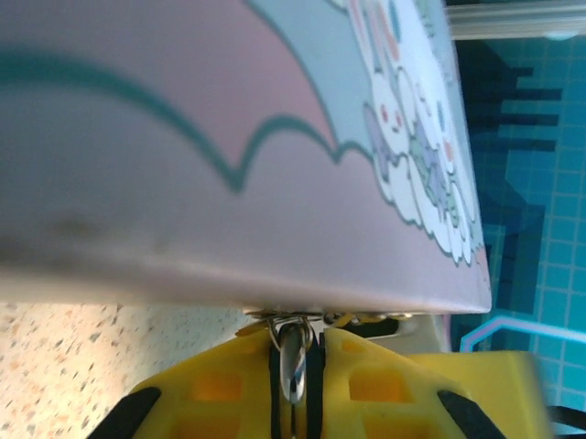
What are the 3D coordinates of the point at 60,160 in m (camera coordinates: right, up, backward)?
(-0.022, 0.005, -0.033)

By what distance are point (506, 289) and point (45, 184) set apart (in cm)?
66.7

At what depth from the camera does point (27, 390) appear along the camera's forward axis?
0.379 feet

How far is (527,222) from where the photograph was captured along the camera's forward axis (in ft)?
1.890

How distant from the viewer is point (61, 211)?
0.106 ft

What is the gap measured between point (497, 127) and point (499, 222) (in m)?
0.165

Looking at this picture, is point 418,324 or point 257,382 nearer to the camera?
point 257,382

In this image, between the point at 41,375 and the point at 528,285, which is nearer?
the point at 41,375

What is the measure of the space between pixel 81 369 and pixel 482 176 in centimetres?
63.6

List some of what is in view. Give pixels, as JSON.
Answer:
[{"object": "tin", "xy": [229, 137]}]

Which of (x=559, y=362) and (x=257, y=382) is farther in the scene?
(x=559, y=362)

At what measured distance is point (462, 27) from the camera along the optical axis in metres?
0.625

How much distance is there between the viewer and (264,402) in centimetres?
5.8

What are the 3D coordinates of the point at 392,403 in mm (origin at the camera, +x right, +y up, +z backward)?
(16, -30, -58)

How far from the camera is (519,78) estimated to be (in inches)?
23.78

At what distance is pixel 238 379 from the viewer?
6.8 cm

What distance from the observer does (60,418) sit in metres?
0.129

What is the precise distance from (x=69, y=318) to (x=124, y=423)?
92 mm
